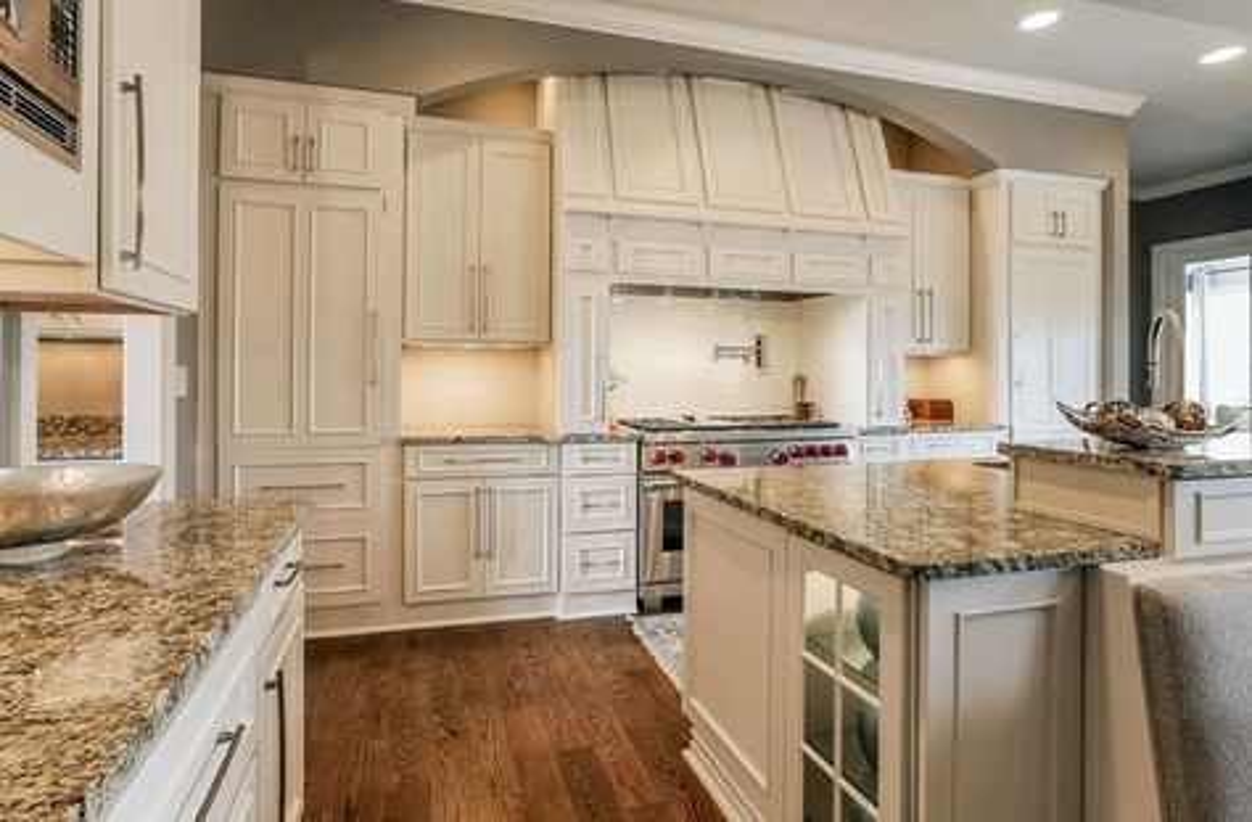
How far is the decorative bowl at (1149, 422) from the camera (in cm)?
157.7
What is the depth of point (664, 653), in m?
3.38
